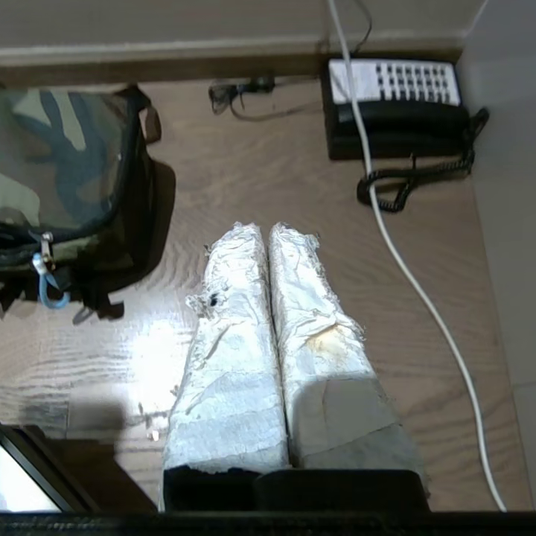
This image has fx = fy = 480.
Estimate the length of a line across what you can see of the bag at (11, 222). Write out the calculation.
Real span ≈ 29.8 cm
Edge pixels: (11, 88), (11, 302)
Apparent span = 302 - 88 = 214 px
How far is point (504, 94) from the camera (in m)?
0.641
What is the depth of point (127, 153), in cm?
58.9
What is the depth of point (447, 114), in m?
0.699
